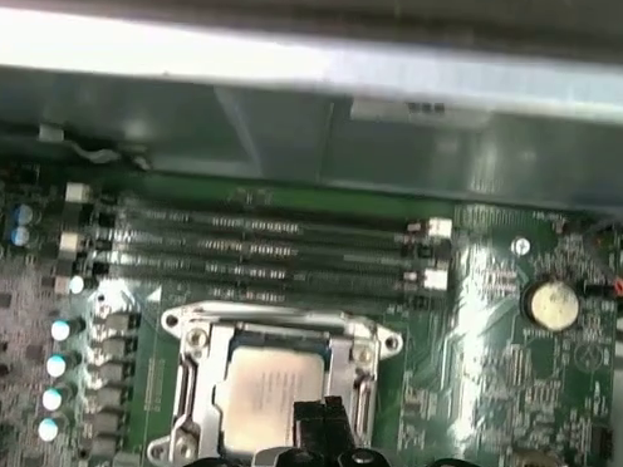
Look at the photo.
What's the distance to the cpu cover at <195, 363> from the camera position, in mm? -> The cpu cover at <195, 363> sits about 208 millimeters away.
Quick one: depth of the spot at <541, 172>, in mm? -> It's 161 millimeters away.
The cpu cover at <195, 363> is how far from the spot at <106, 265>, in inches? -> I'd say 2.2 inches.
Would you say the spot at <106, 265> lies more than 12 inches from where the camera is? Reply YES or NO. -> NO
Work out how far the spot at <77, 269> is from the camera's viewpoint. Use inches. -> It's about 7.8 inches away.
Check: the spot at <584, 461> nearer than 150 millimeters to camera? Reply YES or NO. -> NO
